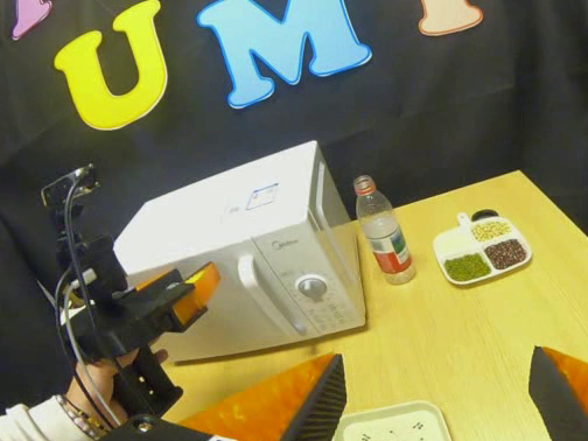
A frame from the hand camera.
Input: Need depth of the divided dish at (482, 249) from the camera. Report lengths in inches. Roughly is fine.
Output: The divided dish at (482, 249) sits about 22 inches away.
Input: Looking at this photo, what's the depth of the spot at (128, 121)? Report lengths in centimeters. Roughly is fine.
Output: About 82 centimeters from the camera.
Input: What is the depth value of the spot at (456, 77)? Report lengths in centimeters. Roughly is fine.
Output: Around 70 centimeters.
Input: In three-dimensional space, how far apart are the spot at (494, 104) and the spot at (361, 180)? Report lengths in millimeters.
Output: Best guess: 445 millimeters.
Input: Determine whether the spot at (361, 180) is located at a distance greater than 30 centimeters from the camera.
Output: Yes.
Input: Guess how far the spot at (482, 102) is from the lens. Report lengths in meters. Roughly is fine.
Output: I'd estimate 0.71 meters.
